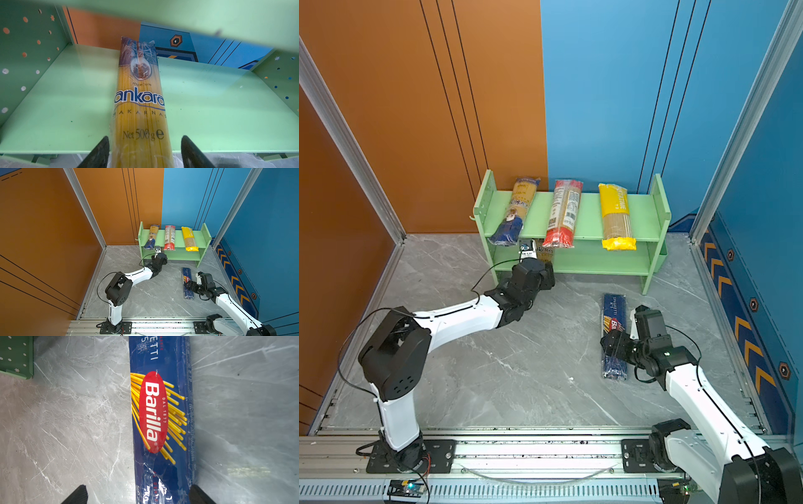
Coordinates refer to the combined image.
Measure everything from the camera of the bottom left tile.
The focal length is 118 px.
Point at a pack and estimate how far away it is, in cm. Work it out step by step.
Location: (159, 414)
Edge pixels: (133, 428), (193, 425)
Apparent size = √((193 − 133)² + (428 − 425)²) = 60 px
Physical size ≈ 6.7 cm
Depth = focal length × physical size / apparent size = 118 × 6.7 / 60 = 13.2 cm
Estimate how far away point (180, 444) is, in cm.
11.9
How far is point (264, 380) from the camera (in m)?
0.118
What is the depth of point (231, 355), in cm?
13.0
